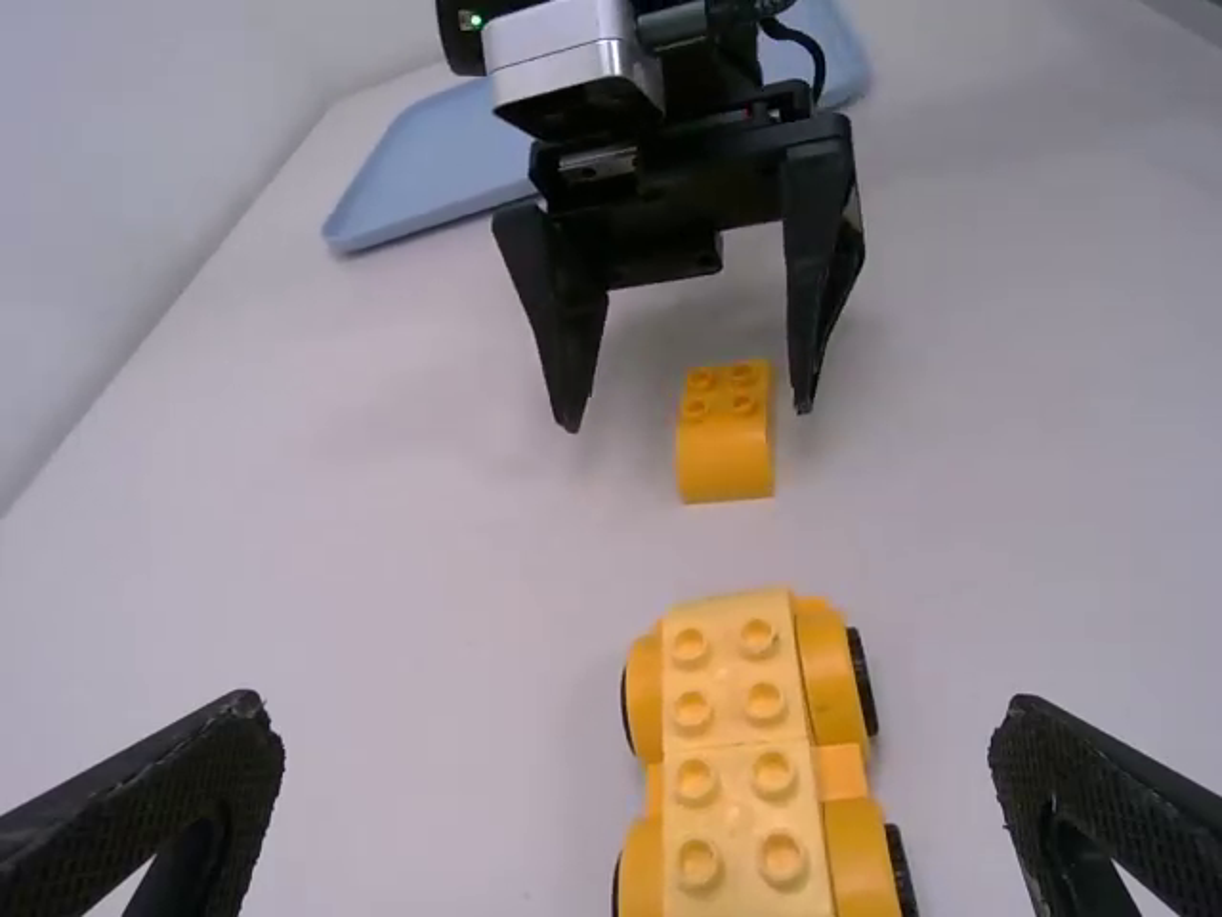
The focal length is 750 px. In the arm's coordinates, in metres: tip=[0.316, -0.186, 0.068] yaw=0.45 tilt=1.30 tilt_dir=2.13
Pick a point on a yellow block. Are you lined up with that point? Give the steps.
Yellow block: pixel (722, 440)
Spot straight below the gripper: (756, 892)
Offset right in the image ≈ 0.003 m
Offset up in the image ≈ 0.141 m
Image right, in the arm's axes = (cos(yaw), sin(yaw)) = (cos(0.45), sin(0.45)) = (0.900, 0.435)
Image up, in the arm's axes = (-sin(yaw), cos(yaw)) = (-0.435, 0.900)
Move = offset right × image right + offset up × image up = 0.003 × (0.900, 0.435) + 0.141 × (-0.435, 0.900) = (-0.059, 0.128) m
Goal = tip + move = (0.316, -0.186) + (-0.059, 0.128) = (0.257, -0.058) m
Distance to move = √((-0.059)² + 0.128²) = 0.141 m
Lined up (within 0.02 m)? 0.141 ≥ 0.02, so no
